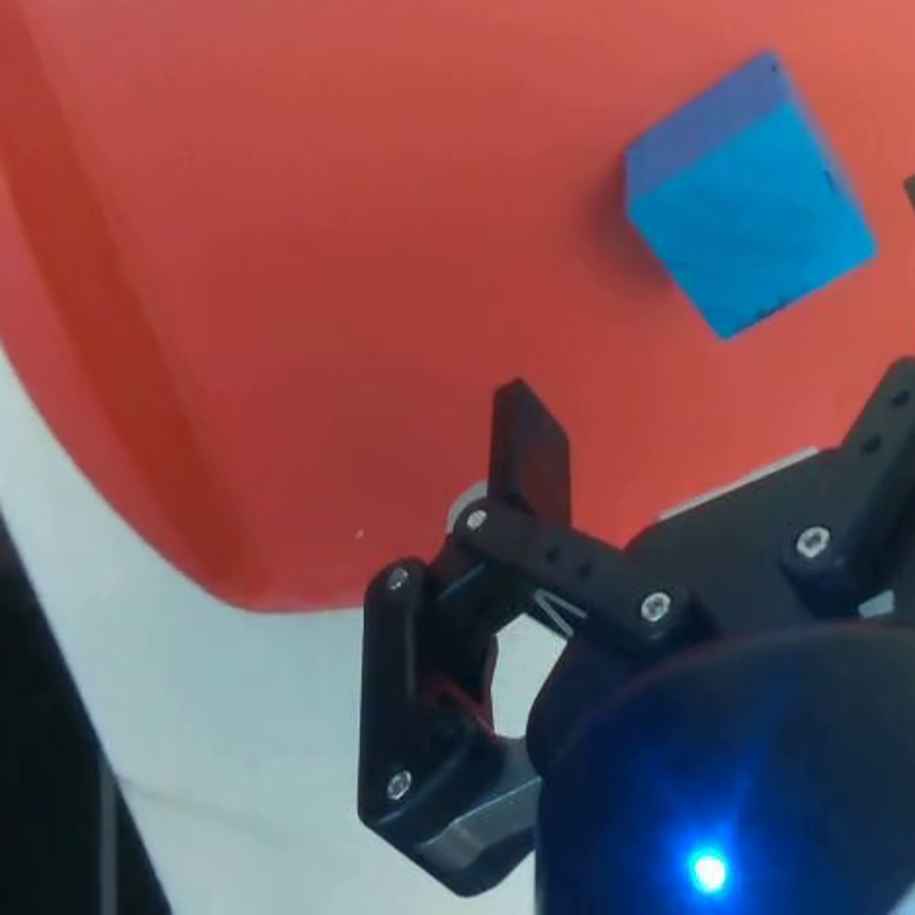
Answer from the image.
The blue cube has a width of 5.2 cm.
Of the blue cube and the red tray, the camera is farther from the red tray.
